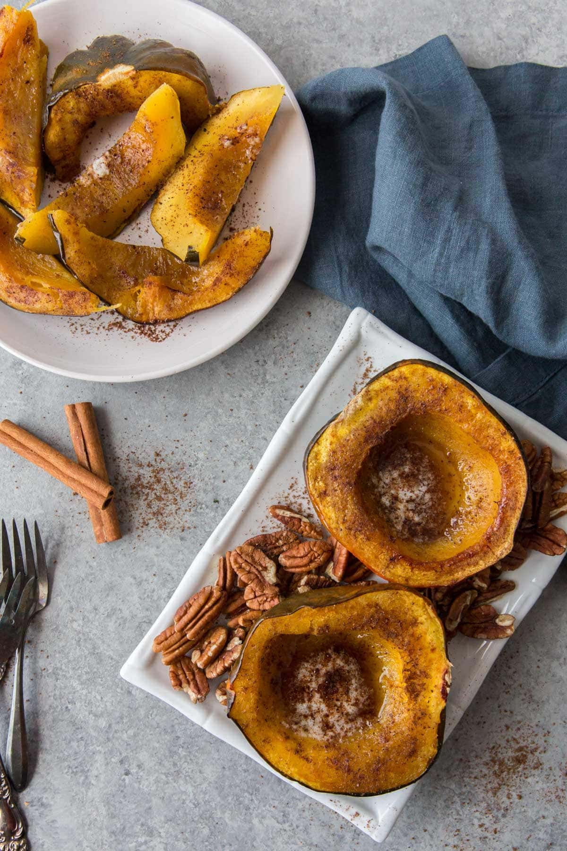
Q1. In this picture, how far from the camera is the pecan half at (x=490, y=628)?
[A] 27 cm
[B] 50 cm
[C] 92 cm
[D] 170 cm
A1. [B]

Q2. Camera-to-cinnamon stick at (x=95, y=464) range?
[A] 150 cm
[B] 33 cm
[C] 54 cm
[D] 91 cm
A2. [C]

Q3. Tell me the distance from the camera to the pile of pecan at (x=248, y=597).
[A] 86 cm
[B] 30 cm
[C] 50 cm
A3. [C]

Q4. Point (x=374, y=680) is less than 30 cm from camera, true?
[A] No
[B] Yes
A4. [A]

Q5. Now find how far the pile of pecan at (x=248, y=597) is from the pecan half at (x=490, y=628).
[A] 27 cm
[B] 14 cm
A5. [B]

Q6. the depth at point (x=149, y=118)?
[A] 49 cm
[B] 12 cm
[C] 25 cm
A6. [A]

